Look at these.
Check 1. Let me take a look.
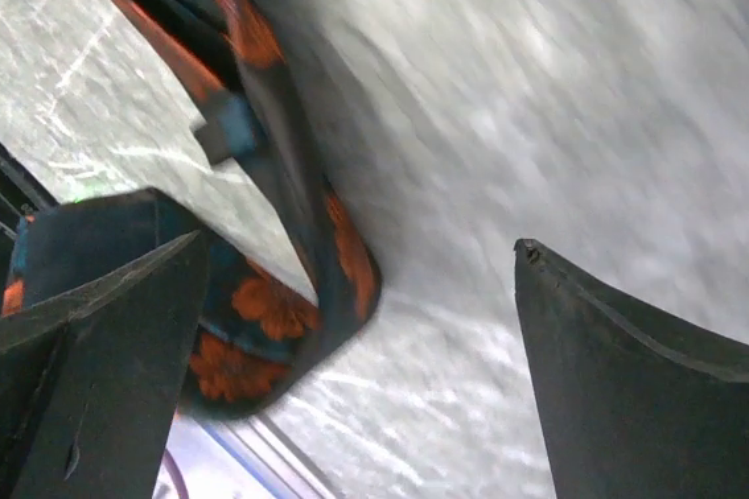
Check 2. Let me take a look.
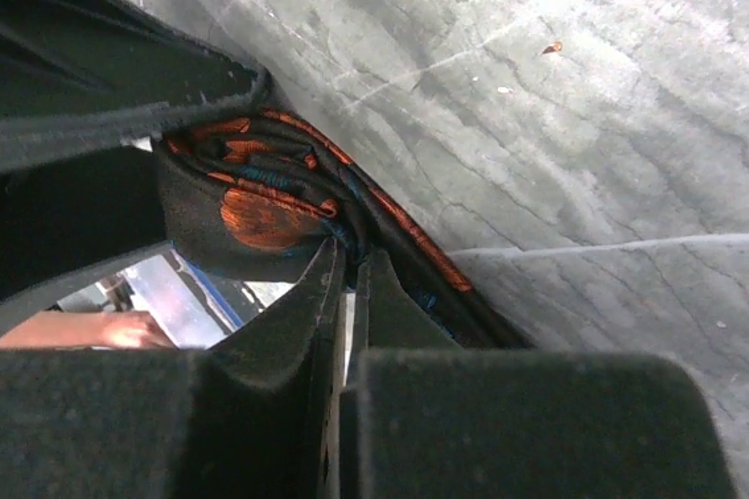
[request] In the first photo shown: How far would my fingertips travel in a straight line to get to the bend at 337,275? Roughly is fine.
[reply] about 51 mm
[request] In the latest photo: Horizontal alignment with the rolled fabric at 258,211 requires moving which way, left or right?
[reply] left
